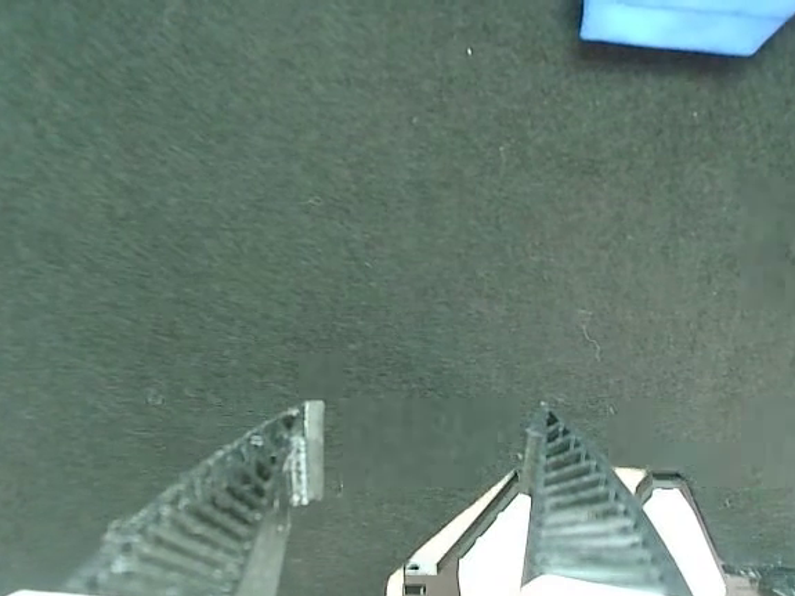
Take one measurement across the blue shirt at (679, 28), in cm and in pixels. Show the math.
Physical span ≈ 6.0 cm
Edges: (580, 28), (780, 28)
Span in pixels = 780 − 580 = 200 px
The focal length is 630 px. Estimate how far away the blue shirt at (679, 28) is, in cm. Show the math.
Depth = focal length × physical span ÷ span in pixels = 630 × 6.0 ÷ 200 = 18.9 cm
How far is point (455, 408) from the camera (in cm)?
25.3
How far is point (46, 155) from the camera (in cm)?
21.6
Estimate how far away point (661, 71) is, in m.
0.20
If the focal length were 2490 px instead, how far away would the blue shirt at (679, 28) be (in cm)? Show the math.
Depth = focal length × physical span ÷ span in pixels = 2490 × 6.0 ÷ 200 = 74.7 cm
